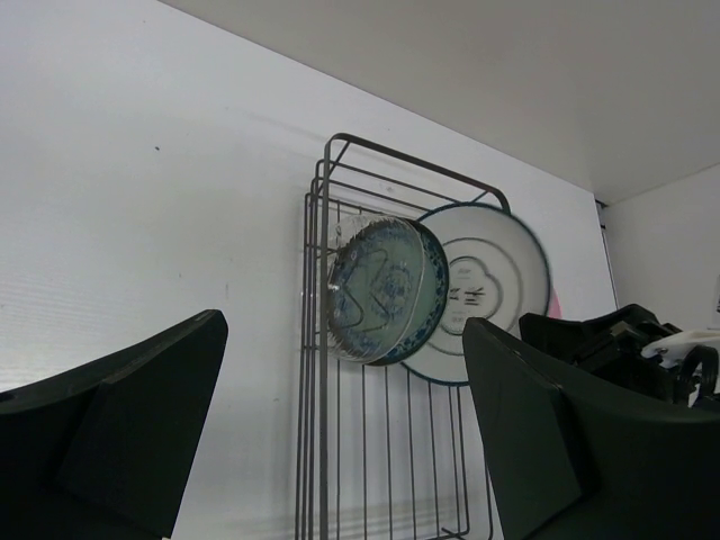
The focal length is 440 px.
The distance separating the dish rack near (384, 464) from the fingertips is 37 cm.
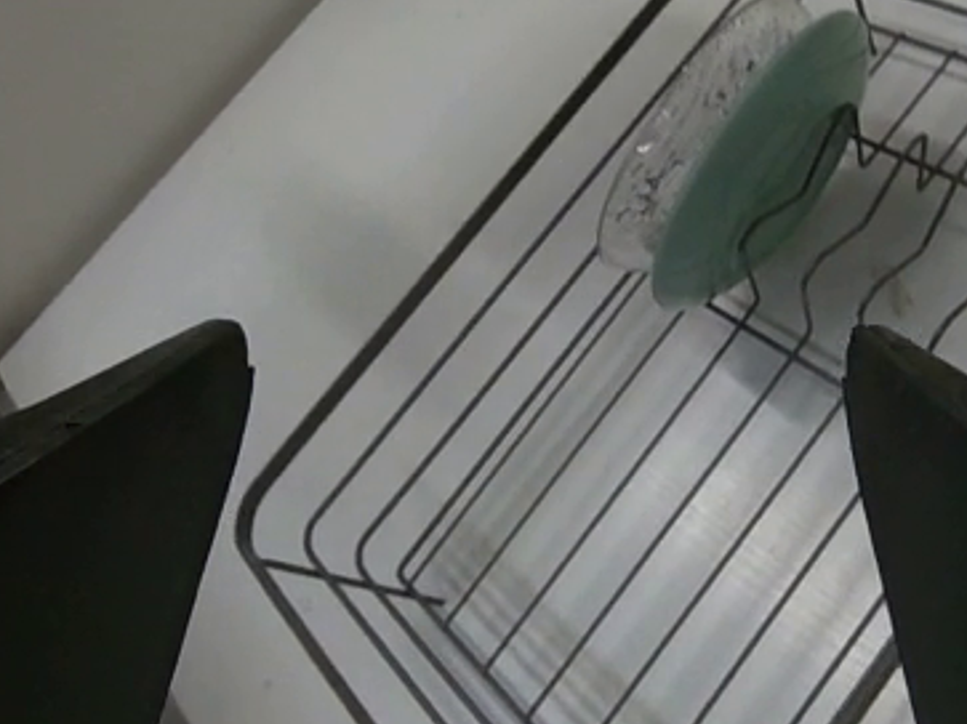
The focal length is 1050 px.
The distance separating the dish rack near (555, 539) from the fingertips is 37 cm.
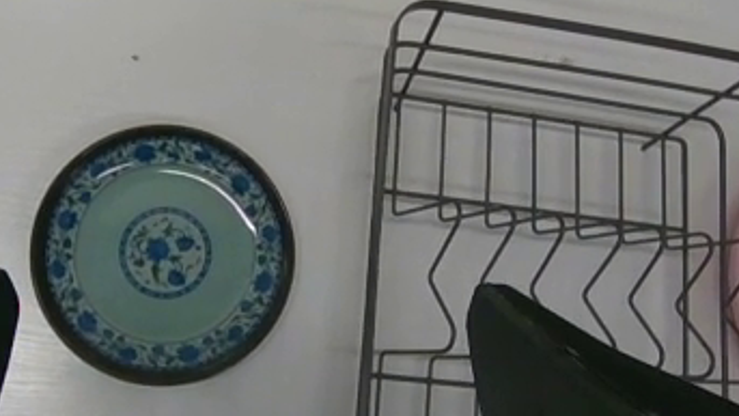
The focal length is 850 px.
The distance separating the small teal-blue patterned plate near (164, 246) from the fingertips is 35 cm.
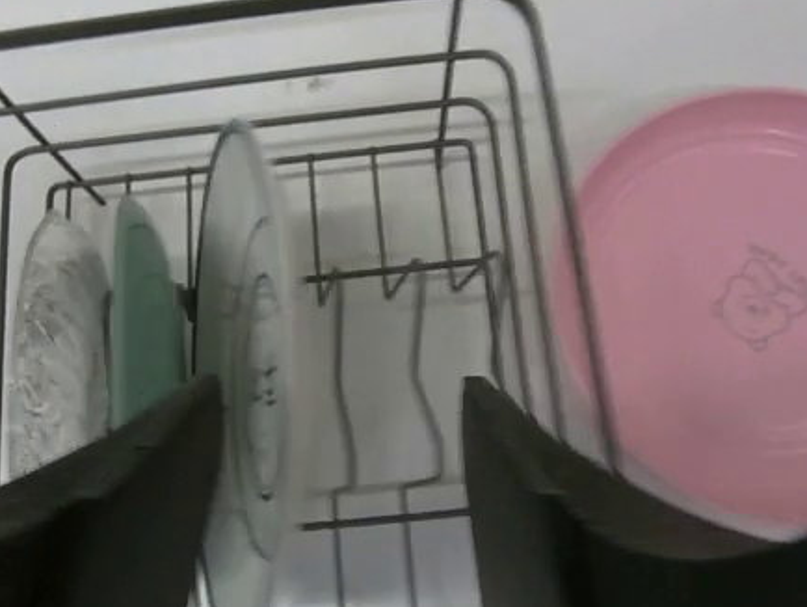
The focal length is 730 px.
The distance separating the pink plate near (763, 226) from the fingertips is 28 cm.
